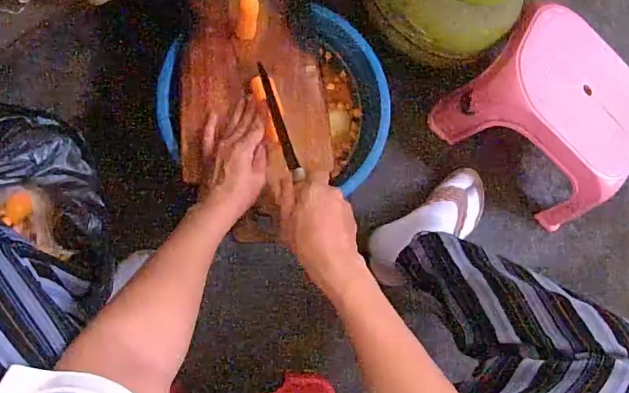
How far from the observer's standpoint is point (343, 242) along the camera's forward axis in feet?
1.50

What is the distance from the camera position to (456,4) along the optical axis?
637mm

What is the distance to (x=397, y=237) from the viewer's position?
65.2 cm

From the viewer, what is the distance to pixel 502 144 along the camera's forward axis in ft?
2.73

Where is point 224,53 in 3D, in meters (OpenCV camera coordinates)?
(-0.115, -0.184, 0.604)

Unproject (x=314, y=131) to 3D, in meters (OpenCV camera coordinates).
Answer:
(0.000, -0.082, 0.612)

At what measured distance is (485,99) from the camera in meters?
0.68

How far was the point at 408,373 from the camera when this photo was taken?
35.6 centimetres

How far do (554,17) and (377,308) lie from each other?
0.56 meters

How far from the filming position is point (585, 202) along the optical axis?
710 millimetres

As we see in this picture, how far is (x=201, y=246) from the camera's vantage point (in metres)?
0.44

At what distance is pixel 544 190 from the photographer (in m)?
0.83

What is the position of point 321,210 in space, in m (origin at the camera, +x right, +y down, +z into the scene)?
(0.007, 0.014, 0.474)
